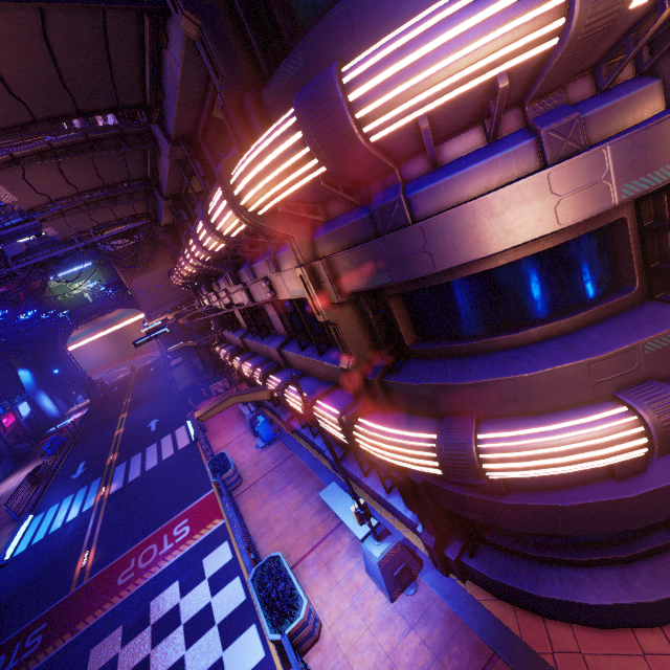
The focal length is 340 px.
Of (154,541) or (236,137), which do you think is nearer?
(236,137)

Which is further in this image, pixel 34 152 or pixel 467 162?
pixel 34 152

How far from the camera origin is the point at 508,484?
560 cm

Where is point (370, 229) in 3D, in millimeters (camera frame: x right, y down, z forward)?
(489, -1467, 4672)

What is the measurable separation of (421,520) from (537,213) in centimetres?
677

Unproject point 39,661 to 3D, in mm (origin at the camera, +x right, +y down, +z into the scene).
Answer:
(-9414, 10381, 10664)

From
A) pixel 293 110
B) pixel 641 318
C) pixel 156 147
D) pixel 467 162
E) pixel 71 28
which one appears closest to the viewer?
pixel 293 110

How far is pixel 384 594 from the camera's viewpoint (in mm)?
7898

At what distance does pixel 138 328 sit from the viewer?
7381 cm

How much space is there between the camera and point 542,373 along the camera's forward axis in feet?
14.3

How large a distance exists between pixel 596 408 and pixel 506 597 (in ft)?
16.3

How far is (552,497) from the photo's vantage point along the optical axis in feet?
17.2

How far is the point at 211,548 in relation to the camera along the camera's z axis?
12.0 metres

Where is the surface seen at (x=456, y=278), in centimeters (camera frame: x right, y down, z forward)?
(179, -82, 492)

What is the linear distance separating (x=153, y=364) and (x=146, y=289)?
33357mm

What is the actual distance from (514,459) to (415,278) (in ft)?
9.04

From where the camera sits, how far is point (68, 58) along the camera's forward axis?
603 centimetres

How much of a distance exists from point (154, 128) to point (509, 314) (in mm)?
9972

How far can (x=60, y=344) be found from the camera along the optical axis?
2072 inches

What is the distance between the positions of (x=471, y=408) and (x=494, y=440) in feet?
1.82

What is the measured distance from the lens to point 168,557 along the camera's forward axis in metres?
12.5

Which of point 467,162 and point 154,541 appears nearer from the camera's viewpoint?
point 467,162

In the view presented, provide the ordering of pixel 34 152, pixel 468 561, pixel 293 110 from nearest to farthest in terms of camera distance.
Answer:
pixel 293 110 < pixel 468 561 < pixel 34 152
